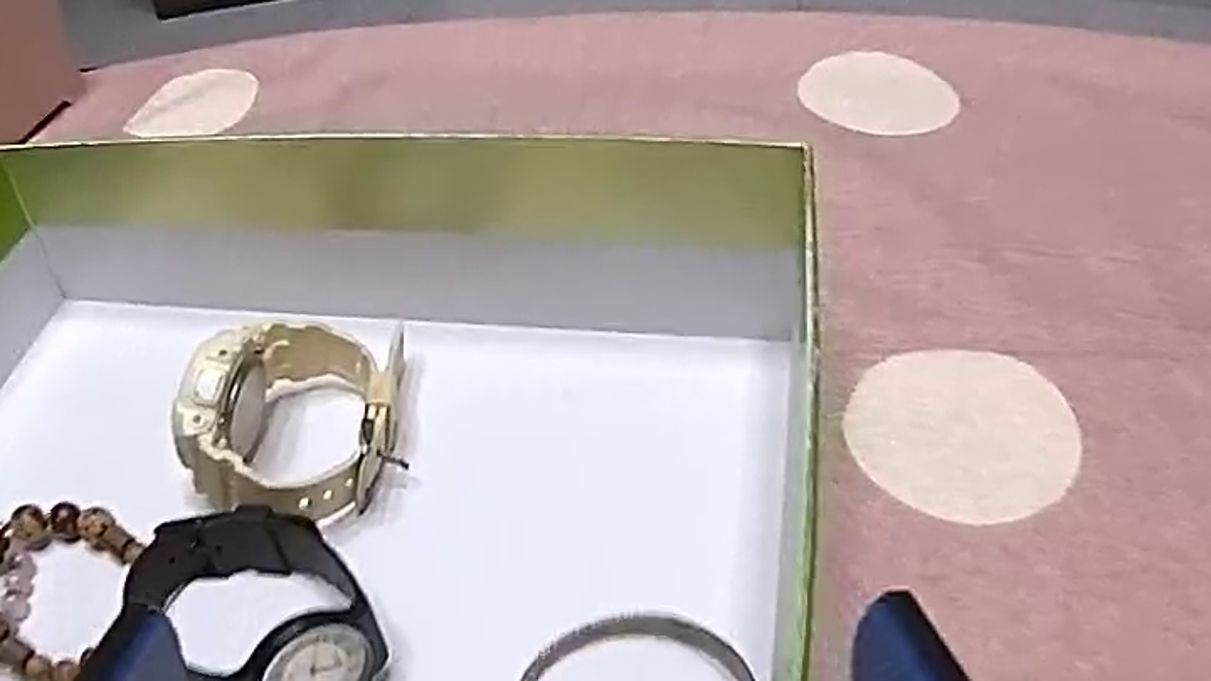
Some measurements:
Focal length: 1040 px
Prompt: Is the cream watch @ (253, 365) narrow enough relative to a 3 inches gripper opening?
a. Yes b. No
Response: a

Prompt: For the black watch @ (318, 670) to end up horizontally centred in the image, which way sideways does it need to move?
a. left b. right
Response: b

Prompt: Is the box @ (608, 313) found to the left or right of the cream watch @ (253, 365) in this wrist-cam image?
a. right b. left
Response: a

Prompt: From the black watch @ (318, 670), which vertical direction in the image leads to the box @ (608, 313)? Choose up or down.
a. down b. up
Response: b

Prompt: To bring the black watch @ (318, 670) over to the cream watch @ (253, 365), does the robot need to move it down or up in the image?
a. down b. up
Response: b

